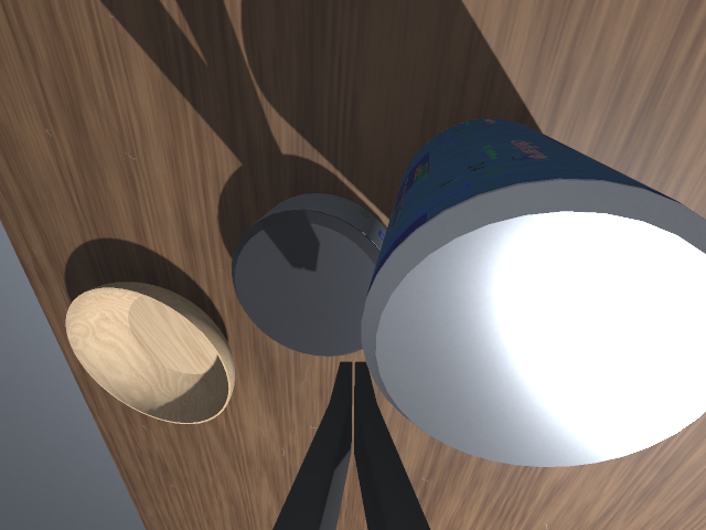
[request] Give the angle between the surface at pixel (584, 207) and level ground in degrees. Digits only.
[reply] 43
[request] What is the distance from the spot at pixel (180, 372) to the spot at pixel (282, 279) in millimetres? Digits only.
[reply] 162
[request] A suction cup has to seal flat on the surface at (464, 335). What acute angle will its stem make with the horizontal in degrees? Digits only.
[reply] 90
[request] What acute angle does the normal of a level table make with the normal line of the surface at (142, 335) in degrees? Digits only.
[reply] 0
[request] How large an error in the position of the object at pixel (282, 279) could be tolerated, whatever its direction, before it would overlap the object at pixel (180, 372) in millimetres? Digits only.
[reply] 35
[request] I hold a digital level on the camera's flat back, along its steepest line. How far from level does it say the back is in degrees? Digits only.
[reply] 31
